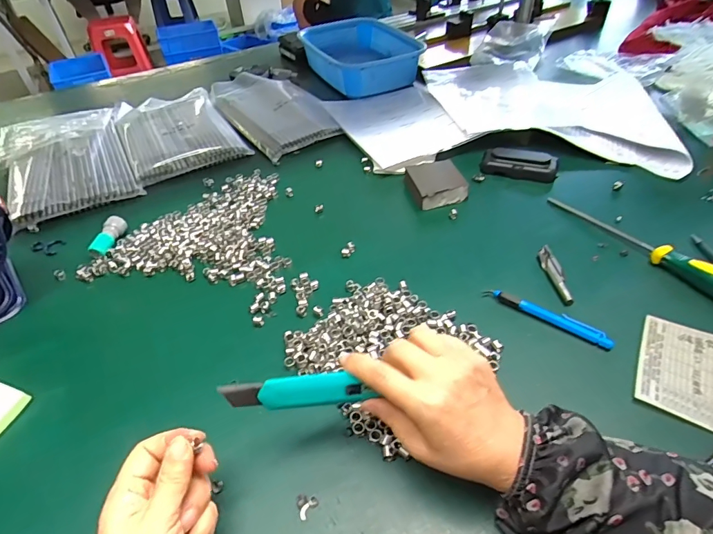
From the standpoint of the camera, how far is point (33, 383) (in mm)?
409

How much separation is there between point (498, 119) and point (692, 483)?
0.931 metres

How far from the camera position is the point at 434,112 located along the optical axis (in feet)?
2.516

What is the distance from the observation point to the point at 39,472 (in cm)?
35.2

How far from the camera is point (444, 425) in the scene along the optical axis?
0.268m

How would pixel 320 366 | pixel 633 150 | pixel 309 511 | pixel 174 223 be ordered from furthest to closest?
pixel 633 150 → pixel 174 223 → pixel 320 366 → pixel 309 511

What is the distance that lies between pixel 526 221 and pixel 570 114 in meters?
0.403

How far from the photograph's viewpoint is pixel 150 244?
21.57 inches

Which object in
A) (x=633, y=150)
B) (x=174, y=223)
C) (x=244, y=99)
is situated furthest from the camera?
(x=244, y=99)

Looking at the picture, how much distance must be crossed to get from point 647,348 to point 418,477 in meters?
0.257

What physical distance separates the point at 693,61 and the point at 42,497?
50.92 inches

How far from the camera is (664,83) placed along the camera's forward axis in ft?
2.745

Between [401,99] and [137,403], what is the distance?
0.729 m

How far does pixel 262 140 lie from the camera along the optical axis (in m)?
0.732

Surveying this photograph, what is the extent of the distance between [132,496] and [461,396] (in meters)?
0.214

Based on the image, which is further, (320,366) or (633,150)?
(633,150)

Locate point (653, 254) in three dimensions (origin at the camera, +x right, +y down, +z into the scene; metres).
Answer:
(0.343, -0.015, 0.487)

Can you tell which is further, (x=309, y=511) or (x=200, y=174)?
(x=200, y=174)

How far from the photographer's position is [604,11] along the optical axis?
1154mm

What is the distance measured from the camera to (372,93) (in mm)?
890

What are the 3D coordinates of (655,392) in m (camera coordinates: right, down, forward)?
(0.256, 0.108, 0.362)

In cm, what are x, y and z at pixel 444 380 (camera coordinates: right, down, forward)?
(5.8, 7.5, 27.8)

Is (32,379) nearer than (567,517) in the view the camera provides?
No
